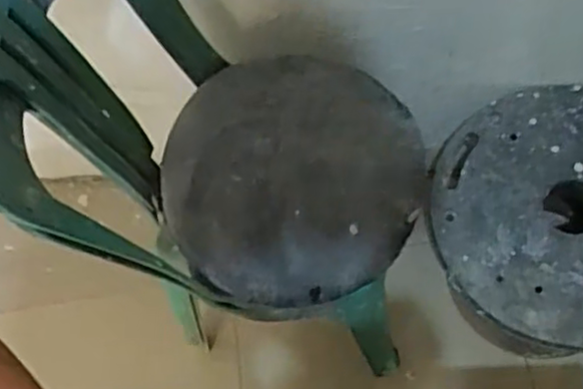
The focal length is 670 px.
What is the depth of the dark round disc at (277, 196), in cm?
97.9
